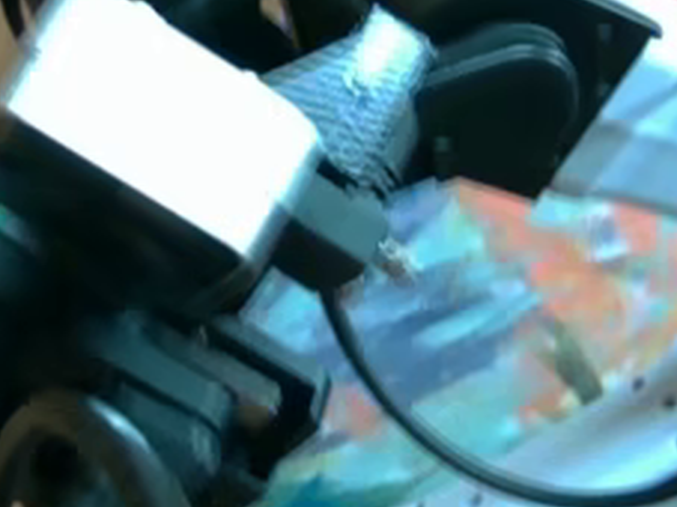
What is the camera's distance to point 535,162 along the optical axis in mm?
262

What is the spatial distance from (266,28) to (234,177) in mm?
128

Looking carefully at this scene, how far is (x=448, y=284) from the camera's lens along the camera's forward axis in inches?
43.79

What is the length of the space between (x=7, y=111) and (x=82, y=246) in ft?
0.196

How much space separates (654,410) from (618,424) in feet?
0.050

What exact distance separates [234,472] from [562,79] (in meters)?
0.122

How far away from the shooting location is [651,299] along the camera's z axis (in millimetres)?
1211

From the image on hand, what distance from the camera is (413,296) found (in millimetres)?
1107

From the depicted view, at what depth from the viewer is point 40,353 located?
170 mm

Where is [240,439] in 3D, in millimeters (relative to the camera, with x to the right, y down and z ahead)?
(-21, 39, 201)

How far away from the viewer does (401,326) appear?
1130 millimetres

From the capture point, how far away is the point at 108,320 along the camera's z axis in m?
0.178

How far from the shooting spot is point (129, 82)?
12.5cm

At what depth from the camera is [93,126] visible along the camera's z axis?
122mm

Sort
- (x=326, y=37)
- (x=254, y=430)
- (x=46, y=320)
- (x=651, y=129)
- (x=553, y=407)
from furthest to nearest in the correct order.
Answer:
(x=553, y=407)
(x=651, y=129)
(x=326, y=37)
(x=254, y=430)
(x=46, y=320)

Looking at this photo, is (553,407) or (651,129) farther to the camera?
(553,407)

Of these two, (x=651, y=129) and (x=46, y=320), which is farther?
(x=651, y=129)

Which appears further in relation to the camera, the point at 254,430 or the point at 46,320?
the point at 254,430

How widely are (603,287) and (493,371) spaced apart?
0.535ft

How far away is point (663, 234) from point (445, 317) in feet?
0.861

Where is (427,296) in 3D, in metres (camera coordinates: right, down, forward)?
(0.097, 0.049, 1.113)

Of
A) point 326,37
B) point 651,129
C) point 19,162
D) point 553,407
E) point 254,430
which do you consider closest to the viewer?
point 19,162

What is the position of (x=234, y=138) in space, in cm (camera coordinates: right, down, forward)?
(-1.4, -1.5, 13.0)
